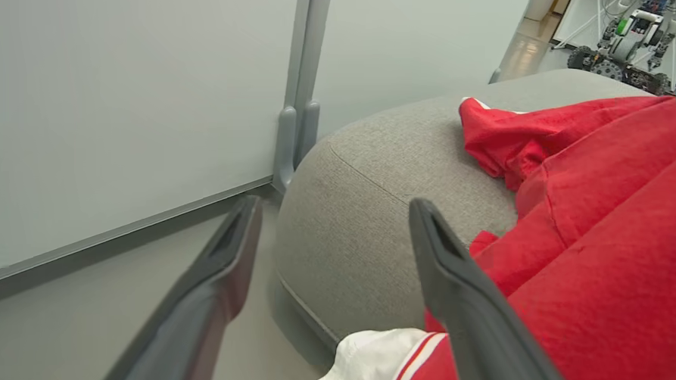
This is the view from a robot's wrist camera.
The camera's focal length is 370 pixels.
(1) I'd like the distance from the camera to the point at (278, 242).
Solution: The depth is 52.2 cm.
(2) Measure the point at (14, 18) to the point at (24, 4), straight line.
Solution: 1.8 cm or so.
(3) How far back from the lens is the point at (394, 81)?
Solution: It's about 95.1 cm away.
